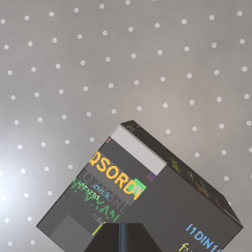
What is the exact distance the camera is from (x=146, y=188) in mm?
162

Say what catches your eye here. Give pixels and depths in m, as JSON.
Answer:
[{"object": "box", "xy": [145, 199], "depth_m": 0.162}]

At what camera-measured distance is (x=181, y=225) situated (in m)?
0.161

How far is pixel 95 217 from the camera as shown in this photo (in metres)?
0.166

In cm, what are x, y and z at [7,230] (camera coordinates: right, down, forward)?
(-8.2, 7.2, 23.6)

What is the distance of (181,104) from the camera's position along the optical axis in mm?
217

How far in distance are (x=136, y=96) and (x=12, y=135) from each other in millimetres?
88

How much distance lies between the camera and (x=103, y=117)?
224 mm

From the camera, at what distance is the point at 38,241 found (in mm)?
234

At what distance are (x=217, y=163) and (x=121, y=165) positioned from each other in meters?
0.081

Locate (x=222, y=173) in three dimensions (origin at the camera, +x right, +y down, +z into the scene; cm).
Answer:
(6.0, 3.0, 21.6)

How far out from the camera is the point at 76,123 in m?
0.227

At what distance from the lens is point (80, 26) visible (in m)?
0.223

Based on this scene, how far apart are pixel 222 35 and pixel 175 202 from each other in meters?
0.110
